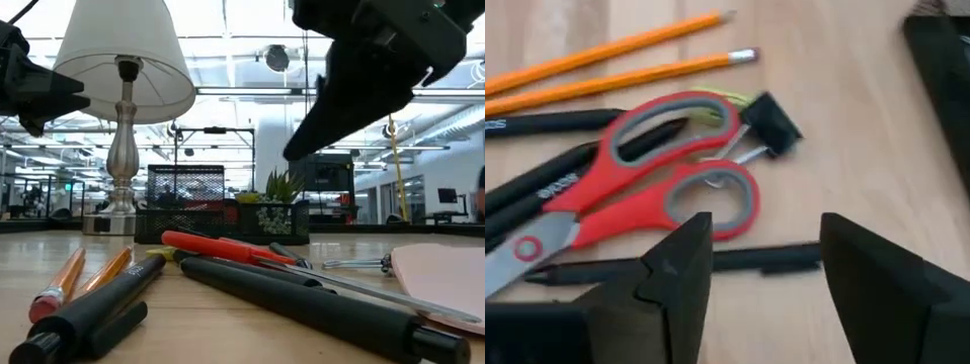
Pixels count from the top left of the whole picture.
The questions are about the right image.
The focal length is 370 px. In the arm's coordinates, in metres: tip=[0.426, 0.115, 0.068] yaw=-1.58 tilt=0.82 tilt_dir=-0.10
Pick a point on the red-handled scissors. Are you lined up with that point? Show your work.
Red-handled scissors: pixel (626, 212)
Where the gripper would land if it went straight down: (737, 268)
Error right in the picture ≈ -0.052 m
Error up in the picture ≈ 0.022 m
Picture right, in the arm's axes = (cos(yaw), sin(yaw)) = (cos(-1.58), sin(-1.58)) = (-0.009, -1.000)
Picture up, in the arm's axes = (-sin(yaw), cos(yaw)) = (1.000, -0.009)
Move = error right × picture right + error up × picture up = -0.052 × (-0.009, -1.000) + 0.022 × (1.000, -0.009) = (0.022, 0.052) m
Goal = tip + move = (0.426, 0.115) + (0.022, 0.052) = (0.448, 0.167) m
Distance to move = √(0.022² + 0.052²) = 0.056 m
Lined up (within 0.02 m)? 0.056 ≥ 0.02, so no
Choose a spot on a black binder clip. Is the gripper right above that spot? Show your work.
Black binder clip: pixel (771, 123)
Where the gripper would land if it went straight down: (737, 268)
Error right in the picture ≈ 0.017 m
Error up in the picture ≈ 0.073 m
Picture right, in the arm's axes = (cos(yaw), sin(yaw)) = (cos(-1.58), sin(-1.58)) = (-0.009, -1.000)
Picture up, in the arm's axes = (-sin(yaw), cos(yaw)) = (1.000, -0.009)
Move = error right × picture right + error up × picture up = 0.017 × (-0.009, -1.000) + 0.073 × (1.000, -0.009) = (0.073, -0.018) m
Goal = tip + move = (0.426, 0.115) + (0.073, -0.018) = (0.499, 0.097) m
Distance to move = √(0.073² + (-0.018)²) = 0.075 m
Lined up (within 0.02 m)? 0.075 ≥ 0.02, so no
